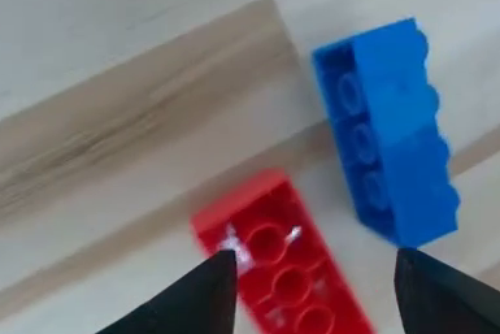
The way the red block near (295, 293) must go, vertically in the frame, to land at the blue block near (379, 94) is up.
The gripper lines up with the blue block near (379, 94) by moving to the right.
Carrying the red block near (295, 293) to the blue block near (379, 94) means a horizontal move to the right in the frame.
